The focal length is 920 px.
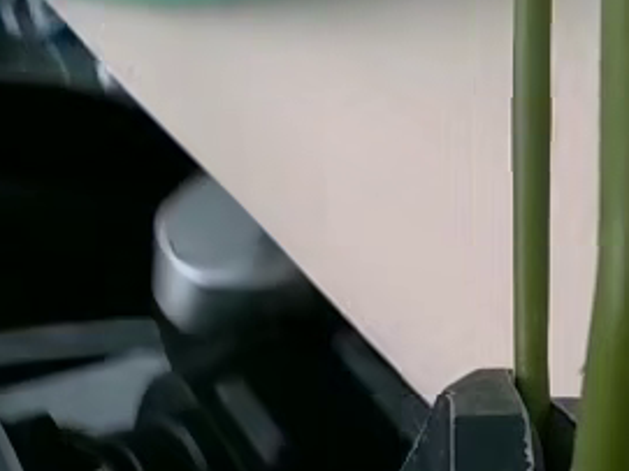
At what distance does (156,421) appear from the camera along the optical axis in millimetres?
391

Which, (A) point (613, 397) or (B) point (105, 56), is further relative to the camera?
(B) point (105, 56)

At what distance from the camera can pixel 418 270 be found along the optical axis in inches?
7.50

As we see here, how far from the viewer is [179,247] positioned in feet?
1.569

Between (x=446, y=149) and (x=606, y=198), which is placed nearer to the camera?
(x=606, y=198)

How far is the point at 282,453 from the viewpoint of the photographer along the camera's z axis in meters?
0.376

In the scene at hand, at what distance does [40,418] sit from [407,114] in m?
0.251

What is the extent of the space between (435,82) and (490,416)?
0.117 metres

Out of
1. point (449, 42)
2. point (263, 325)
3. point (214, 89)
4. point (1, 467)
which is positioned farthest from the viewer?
point (263, 325)

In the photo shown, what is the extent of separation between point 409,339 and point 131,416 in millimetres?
235

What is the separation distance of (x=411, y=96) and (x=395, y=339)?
5.1cm

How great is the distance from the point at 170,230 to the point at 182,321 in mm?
47

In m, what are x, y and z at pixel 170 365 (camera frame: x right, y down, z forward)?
(-0.065, 0.060, 0.433)

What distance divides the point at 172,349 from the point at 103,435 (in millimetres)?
117

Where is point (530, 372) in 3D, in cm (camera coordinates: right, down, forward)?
(2.2, 1.4, 9.1)

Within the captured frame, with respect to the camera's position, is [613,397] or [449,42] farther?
[449,42]

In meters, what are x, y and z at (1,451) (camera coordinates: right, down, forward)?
(-0.108, 0.076, 0.332)

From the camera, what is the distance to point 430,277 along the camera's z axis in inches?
7.40

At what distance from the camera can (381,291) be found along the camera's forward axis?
20.0 cm

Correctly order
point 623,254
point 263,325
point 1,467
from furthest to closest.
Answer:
point 263,325
point 1,467
point 623,254

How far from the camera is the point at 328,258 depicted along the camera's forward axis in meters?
0.215

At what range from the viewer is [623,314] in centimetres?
5.6

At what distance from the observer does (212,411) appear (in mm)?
391
